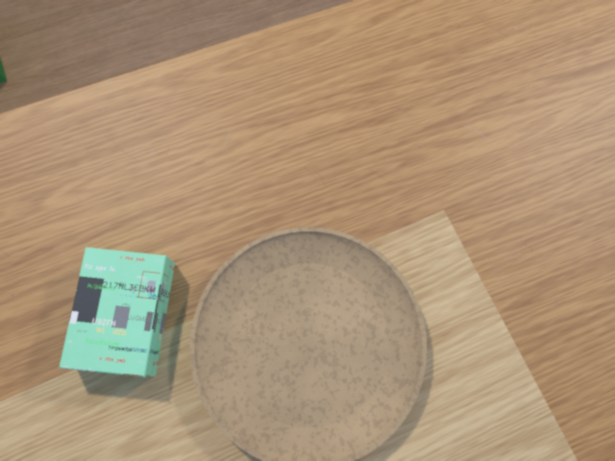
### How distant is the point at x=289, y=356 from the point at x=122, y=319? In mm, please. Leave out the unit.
129

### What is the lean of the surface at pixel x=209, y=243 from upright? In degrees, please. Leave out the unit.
90

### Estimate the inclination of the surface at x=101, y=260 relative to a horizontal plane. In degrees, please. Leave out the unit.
0

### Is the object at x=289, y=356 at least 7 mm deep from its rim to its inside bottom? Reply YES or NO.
YES.

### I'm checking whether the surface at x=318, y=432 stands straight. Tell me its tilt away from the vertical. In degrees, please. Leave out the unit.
71

